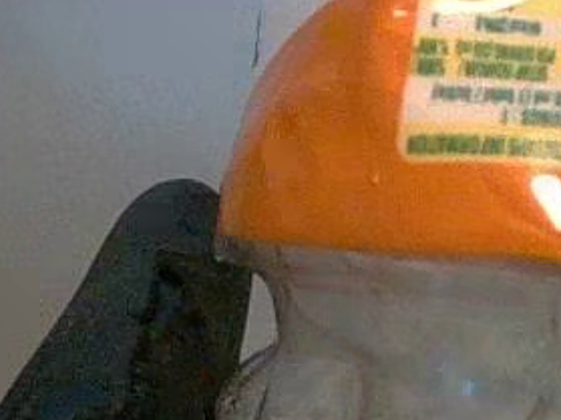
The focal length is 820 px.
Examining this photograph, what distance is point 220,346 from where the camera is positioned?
78mm

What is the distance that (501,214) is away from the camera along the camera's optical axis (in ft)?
0.178

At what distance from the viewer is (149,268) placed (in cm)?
7.5

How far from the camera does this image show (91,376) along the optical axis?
6.4 cm

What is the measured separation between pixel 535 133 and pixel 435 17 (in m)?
0.011

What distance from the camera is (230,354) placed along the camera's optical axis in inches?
3.12

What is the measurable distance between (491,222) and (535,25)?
0.015 metres

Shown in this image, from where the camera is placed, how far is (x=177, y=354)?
0.230ft

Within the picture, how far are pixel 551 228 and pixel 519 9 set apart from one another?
16 mm

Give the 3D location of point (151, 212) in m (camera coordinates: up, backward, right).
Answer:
(0.000, -0.085, -0.013)

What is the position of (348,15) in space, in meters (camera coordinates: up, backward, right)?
(0.015, -0.062, 0.005)

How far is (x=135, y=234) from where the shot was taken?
8.1 cm

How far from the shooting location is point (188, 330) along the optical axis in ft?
0.239

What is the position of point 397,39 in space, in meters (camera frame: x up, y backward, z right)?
(0.013, -0.059, 0.009)

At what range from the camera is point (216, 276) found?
0.077 m
